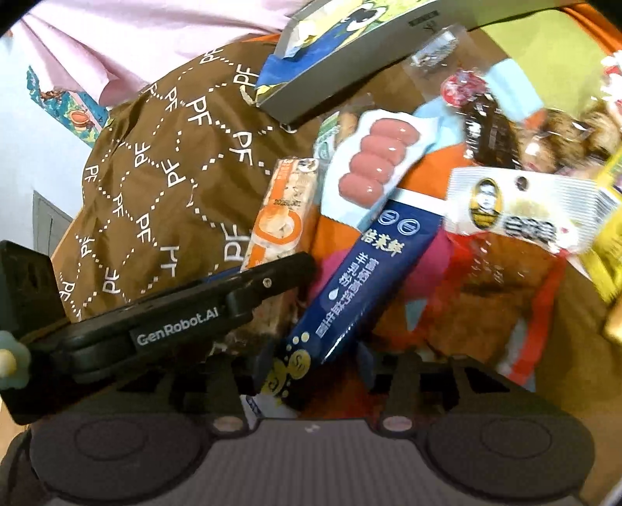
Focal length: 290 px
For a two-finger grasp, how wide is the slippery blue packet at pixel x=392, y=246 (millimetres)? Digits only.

34

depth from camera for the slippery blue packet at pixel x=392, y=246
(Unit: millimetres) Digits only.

151

